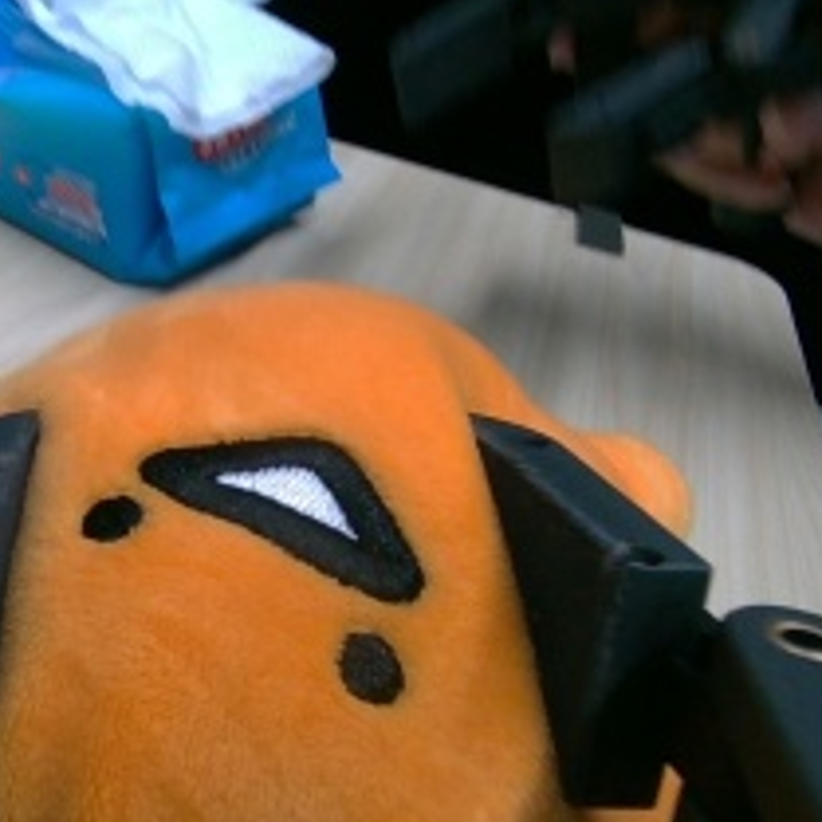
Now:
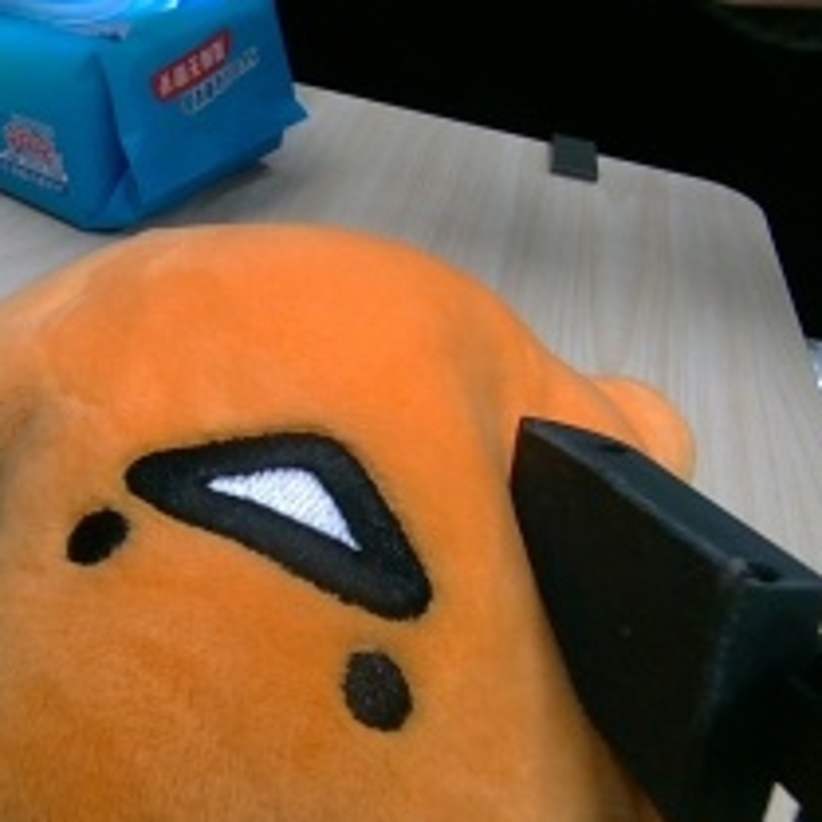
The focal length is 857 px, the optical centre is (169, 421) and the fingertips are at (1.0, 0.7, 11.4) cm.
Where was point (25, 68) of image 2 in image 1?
[71, 125]
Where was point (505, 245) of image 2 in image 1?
[531, 316]
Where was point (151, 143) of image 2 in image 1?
[189, 202]
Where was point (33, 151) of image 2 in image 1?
[73, 203]
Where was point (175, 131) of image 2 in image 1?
[212, 191]
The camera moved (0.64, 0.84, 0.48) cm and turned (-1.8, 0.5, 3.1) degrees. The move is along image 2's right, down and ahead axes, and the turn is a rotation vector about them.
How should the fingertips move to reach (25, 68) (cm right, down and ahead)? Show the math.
Same point in image 1: (71, 125)
Lens distortion: small
Without the rotation = (71, 125) rotated by (1.8, -0.5, -3.1) degrees = (45, 100)
Shift in y = 100 - 68 = 32 px
Pixels from centre = 100 - 421 = -321 px
Depth = (focal length * move down - pixels from centre * move ahead) / shift = (857 * 0.84 - (-321) * 0.48) / 32 = (719.88 - (-154.08)) / 32 = 873.96 / 32 = 27.3 cm
Right of the camera = (x - centre x) * depth / focal length = (25 - 169) * 27.3 / 857 = -4.6 cm
Down from the camera = (y - centre y) * depth / focal length = (68 - 421) * 27.3 / 857 = -11.2 cm
Offset = (right, down, depth) - fingertips = (-4.6, -11.2, 27.3) - (1.0, 0.7, 11.4) = (-5.6, -11.9, 15.9) cm
Is that point where the fingertips would close? no
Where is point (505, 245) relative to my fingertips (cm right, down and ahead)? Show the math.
Same point in image 1: (531, 316)
Lens distortion: small
Without the rotation = (531, 316) rotated by (1.8, -0.5, -3.1) degrees = (517, 270)
Shift in y = 270 - 245 = 25 px
Pixels from centre = 270 - 421 = -151 px
Depth = (focal length * move down - pixels from centre * move ahead) / shift = (857 * 0.84 - (-151) * 0.48) / 25 = (719.88 - (-72.48)) / 25 = 792.36 / 25 = 31.7 cm
Right of the camera = (x - centre x) * depth / focal length = (505 - 169) * 31.7 / 857 = 12.4 cm
Down from the camera = (y - centre y) * depth / focal length = (245 - 421) * 31.7 / 857 = -6.5 cm
Offset = (right, down, depth) - fingertips = (12.4, -6.5, 31.7) - (1.0, 0.7, 11.4) = (11.4, -7.2, 20.3) cm
Is that point where the fingertips would close? no
